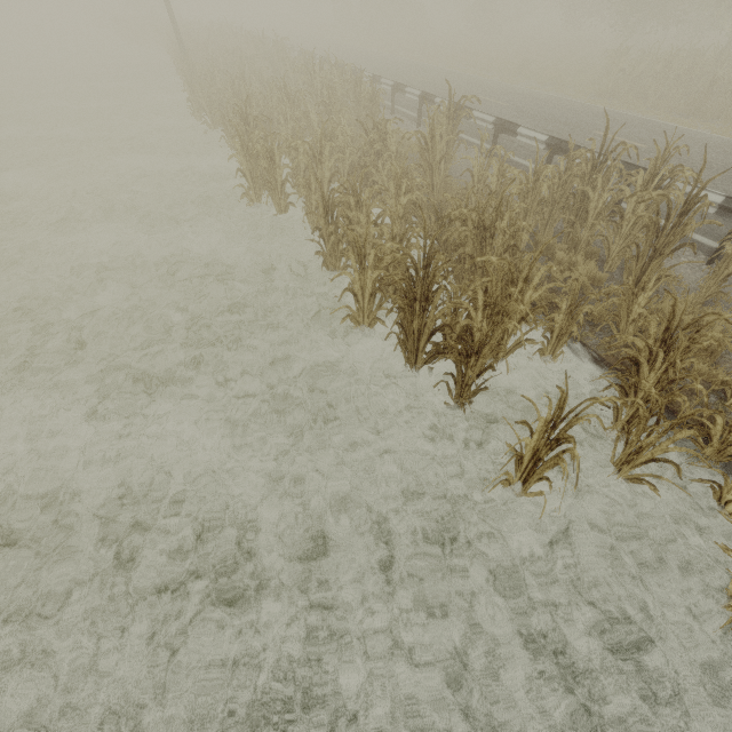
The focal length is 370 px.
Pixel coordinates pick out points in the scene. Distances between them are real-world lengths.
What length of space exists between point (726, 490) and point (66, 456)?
284 inches

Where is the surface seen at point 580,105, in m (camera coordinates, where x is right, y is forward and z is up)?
(8.30, 14.17, 10.08)

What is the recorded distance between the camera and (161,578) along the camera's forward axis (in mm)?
3557

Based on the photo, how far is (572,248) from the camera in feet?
19.7

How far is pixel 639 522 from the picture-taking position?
3.82 meters

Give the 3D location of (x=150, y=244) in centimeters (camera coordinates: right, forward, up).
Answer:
(-480, 816, 271)

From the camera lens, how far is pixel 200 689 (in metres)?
2.99

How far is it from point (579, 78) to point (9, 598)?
2504 centimetres

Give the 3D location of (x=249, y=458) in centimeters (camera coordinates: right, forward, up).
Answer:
(-141, 444, -112)

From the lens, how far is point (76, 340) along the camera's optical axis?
5.98 metres

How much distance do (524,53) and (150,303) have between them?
31426 millimetres

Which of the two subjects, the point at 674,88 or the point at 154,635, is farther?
the point at 674,88

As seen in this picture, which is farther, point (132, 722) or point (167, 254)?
point (167, 254)

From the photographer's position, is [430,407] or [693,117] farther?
[693,117]

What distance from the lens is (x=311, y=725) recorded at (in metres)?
2.83

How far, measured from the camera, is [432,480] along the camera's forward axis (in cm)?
419

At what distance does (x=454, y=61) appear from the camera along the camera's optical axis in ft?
76.7

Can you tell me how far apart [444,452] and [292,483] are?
1.84 m

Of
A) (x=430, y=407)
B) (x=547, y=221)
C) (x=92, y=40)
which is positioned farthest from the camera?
(x=92, y=40)

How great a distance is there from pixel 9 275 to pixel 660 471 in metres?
11.4

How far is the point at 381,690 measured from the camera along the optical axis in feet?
9.72

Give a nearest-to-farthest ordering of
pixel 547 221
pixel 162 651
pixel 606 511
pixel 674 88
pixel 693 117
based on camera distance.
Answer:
pixel 162 651 → pixel 606 511 → pixel 547 221 → pixel 693 117 → pixel 674 88
